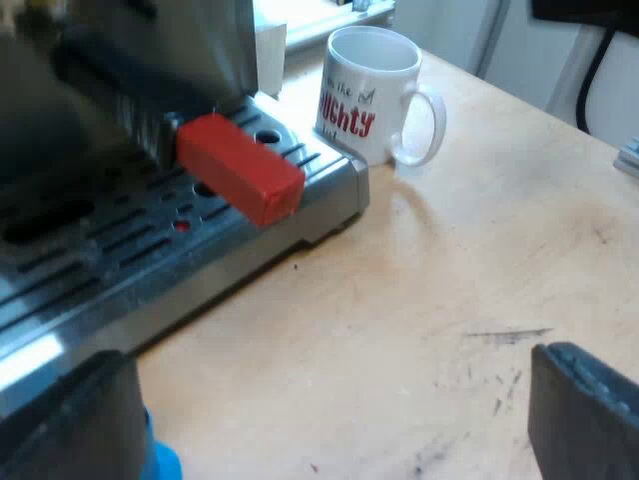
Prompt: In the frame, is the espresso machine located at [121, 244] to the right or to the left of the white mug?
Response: left

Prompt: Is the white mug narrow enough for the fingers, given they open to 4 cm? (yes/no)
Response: no

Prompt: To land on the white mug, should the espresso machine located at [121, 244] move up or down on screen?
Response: up

